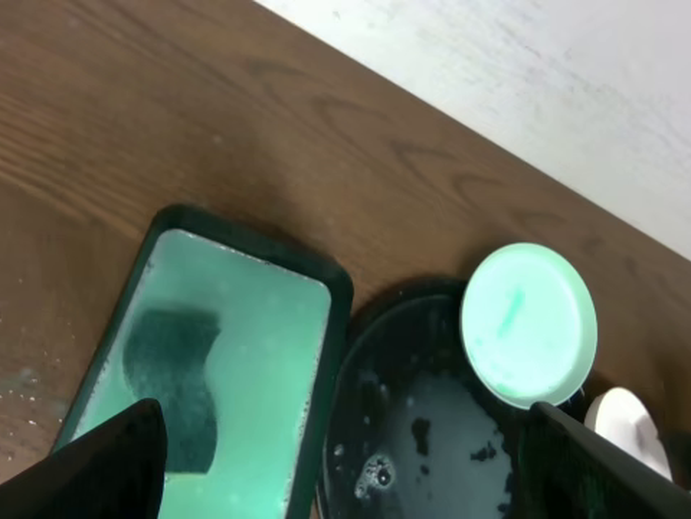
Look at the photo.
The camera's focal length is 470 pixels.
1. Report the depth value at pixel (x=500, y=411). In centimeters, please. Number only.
50.9
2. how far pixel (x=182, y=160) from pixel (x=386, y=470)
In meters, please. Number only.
0.349
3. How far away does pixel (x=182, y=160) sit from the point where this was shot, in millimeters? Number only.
449
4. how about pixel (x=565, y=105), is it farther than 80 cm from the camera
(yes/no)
no
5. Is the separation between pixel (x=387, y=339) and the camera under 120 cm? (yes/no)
yes
